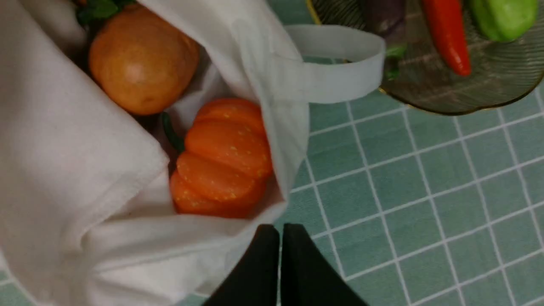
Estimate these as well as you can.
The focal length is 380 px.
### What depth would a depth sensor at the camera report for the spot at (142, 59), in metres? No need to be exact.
around 0.21 m

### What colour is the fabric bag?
White or off-white

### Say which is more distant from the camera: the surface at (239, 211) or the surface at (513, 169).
the surface at (513, 169)

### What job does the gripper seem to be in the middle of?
Moving produce between a bag and a dish

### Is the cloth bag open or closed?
Open

